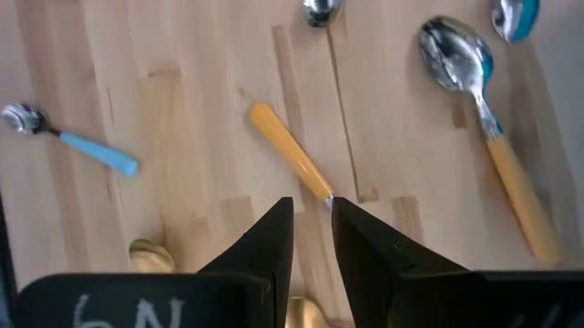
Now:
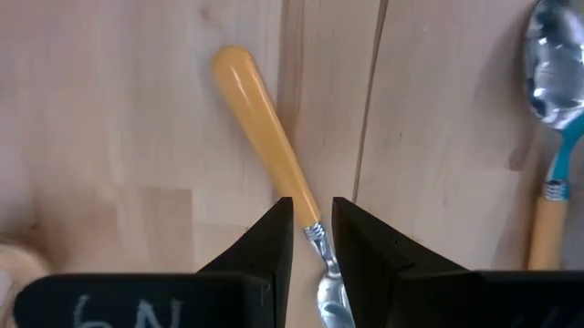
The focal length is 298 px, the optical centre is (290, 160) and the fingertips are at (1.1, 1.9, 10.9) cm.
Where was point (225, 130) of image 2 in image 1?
[264, 152]
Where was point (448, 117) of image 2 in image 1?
[396, 107]
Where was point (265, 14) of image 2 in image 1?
[272, 83]
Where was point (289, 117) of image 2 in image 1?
[299, 136]
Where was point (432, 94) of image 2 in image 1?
[381, 97]
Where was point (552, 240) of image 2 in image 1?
[513, 169]
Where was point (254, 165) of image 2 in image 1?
[285, 169]
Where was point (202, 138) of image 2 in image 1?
[251, 161]
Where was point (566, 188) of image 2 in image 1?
[497, 124]
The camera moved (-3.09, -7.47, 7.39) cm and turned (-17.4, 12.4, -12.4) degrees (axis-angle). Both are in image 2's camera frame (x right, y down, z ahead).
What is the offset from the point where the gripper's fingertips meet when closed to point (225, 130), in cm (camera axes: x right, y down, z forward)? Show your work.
Match in image 1: (264, 152)
Lens distortion: small
With the camera's turn undone = (264, 152) rotated by (17.4, -12.4, 12.4) degrees = (206, 42)
Disparity in y = 42 − 130 = -88 px
Pixels from centre = 42 − 160 = -118 px
Depth = (focal length × move down − pixels from centre × move ahead) / disparity = (298 × (-7.47) − (-118) × 7.39) / (-88) = (-2226.06 − (-872.02)) / (-88) = -1354.04 / (-88) = 15.4 cm
Right of the camera = (x − centre x) × depth / focal length = (225 − 290) × 15.4 / 298 = -3.4 cm
Down from the camera = (y − centre y) × depth / focal length = (130 − 160) × 15.4 / 298 = -1.6 cm
Offset = (right, down, depth) − fingertips = (-3.4, -1.6, 15.4) − (1.1, 1.9, 10.9) = (-4.5, -3.5, 4.5) cm
Would closing now pinch that exact spot? no
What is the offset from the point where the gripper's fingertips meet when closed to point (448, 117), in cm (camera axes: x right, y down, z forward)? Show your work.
Match in image 1: (396, 107)
Lens distortion: small
With the camera's turn undone = (396, 107) rotated by (17.4, -12.4, 12.4) degrees = (353, 31)
Disparity in x = 353 − 448 = -95 px
Pixels from centre = 353 − 290 = 63 px
Depth = (focal length × move right − pixels from centre × move ahead) / disparity = (298 × (-3.09) − 63 × 7.39) / (-95) = (-920.82 − 465.57) / (-95) = -1386.39 / (-95) = 14.6 cm
Right of the camera = (x − centre x) × depth / focal length = (448 − 290) × 14.6 / 298 = 7.7 cm
Down from the camera = (y − centre y) × depth / focal length = (117 − 160) × 14.6 / 298 = -2.1 cm
Offset = (right, down, depth) − fingertips = (7.7, -2.1, 14.6) − (1.1, 1.9, 10.9) = (6.6, -4.0, 3.7) cm
Would closing now pinch that exact spot? no
